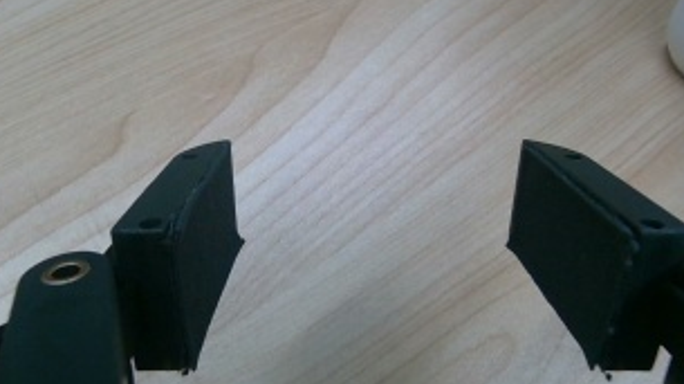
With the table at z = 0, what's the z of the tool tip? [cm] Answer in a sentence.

The drop is 3.2cm.

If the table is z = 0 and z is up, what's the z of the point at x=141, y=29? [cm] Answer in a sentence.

Its height is 0.0cm.

